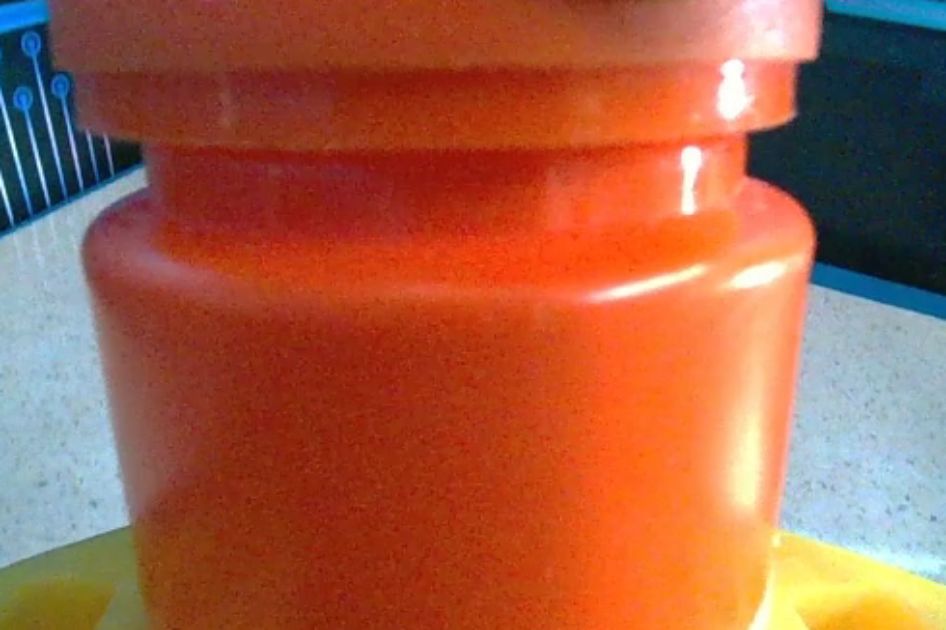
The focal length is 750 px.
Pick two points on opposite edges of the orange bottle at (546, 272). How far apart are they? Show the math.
Real size ≈ 4.9 cm
Edges: (85, 272), (807, 272)
Size in pixels = 807 − 85 = 722 px
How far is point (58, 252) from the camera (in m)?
0.565
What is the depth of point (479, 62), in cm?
4.0
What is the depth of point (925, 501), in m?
0.416
